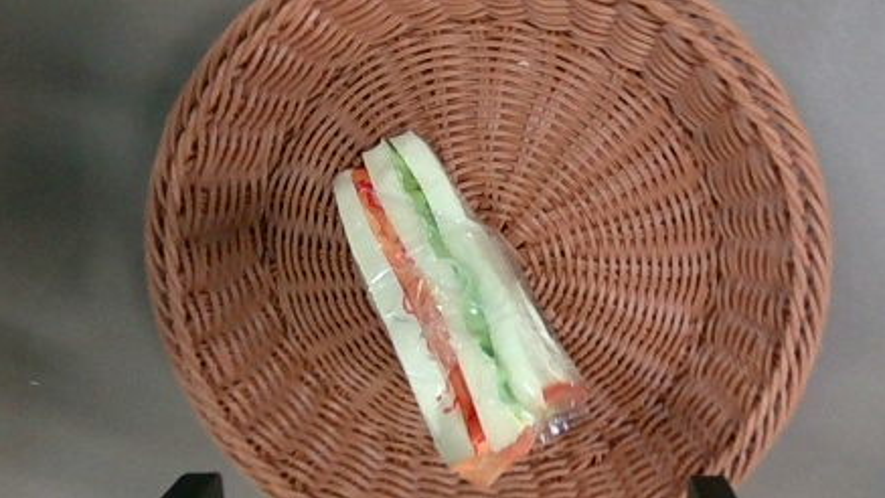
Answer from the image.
Between saying the round reddish-brown wicker basket at (610,124) is on the photo's right and saying it is on the photo's left, which is accurate, the second or the first?
A: the second
B: the first
B
If the round reddish-brown wicker basket at (610,124) were pushed a little toward the left edge of the frame, would it get farther from the centre?
A: no
B: yes
A
